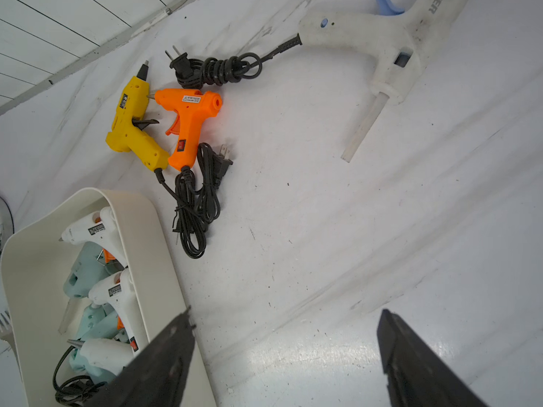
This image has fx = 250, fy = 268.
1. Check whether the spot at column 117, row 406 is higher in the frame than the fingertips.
No.
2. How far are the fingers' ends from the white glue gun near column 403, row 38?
The Euclidean distance from the gripper fingertips to the white glue gun near column 403, row 38 is 258 millimetres.
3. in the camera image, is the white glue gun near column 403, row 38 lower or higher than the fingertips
In the camera image, the white glue gun near column 403, row 38 appears higher than the fingertips.
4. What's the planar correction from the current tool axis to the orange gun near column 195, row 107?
The sideways and vertical offset from the gripper's axis to the orange gun near column 195, row 107 is 124 millimetres to the left and 31 millimetres up.
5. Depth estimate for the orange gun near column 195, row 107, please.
The distance between the lens and the orange gun near column 195, row 107 is 325 millimetres.
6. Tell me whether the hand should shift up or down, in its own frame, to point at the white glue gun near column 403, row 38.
In gripper coordinates, the vertical direction toward the white glue gun near column 403, row 38 is up.
